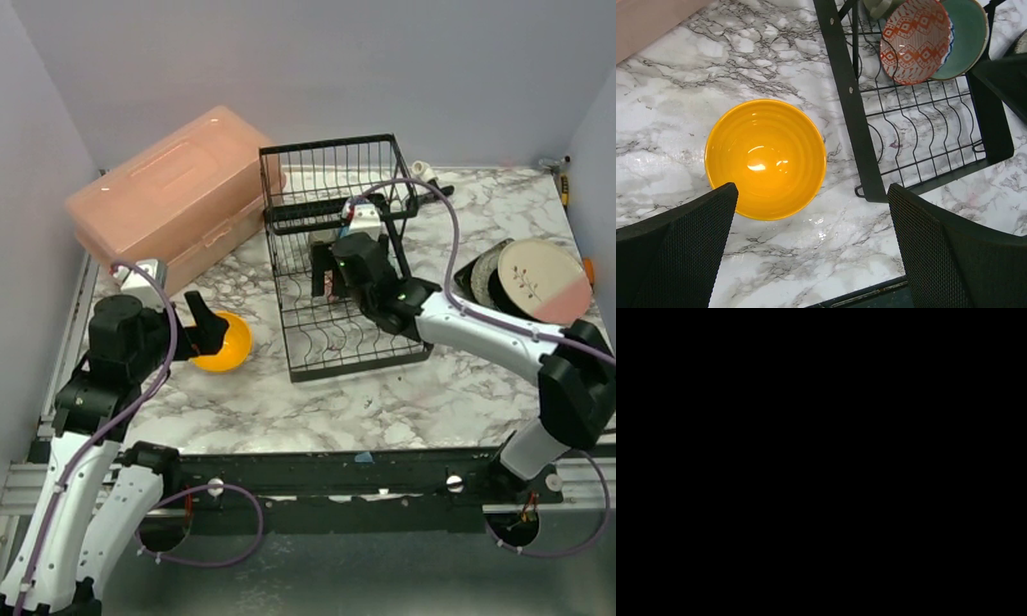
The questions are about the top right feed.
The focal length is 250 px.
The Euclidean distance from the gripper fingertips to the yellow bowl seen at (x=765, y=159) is 6.6 inches.
